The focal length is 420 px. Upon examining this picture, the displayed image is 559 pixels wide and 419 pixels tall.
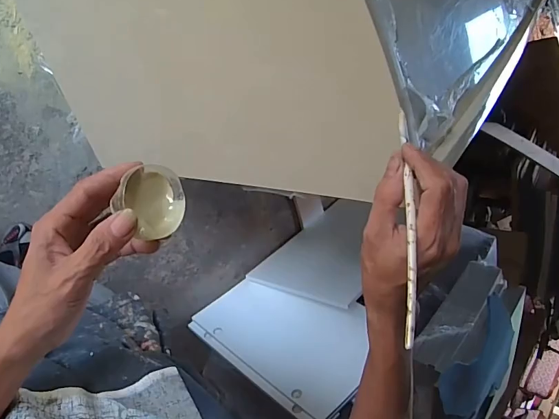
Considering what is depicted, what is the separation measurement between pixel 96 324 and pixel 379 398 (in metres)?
0.347

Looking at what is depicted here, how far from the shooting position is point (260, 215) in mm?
1684

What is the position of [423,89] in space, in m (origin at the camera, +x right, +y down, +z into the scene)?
(0.154, -0.118, 0.406)

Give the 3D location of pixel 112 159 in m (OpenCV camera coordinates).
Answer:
(-0.533, -0.167, 1.282)

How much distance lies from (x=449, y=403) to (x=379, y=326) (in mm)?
912

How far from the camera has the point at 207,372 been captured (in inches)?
63.46

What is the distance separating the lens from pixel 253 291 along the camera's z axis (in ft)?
5.290

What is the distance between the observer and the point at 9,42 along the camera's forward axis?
0.996 metres

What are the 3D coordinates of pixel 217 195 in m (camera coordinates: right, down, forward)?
(-0.231, -0.054, 1.570)

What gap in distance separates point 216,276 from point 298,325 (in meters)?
0.388

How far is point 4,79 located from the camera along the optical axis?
1006mm

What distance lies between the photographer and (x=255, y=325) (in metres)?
1.488

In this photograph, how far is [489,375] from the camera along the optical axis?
1.178 metres

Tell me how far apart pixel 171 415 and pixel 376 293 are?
0.666 ft

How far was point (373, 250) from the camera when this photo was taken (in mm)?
324

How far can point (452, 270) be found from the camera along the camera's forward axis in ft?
5.033
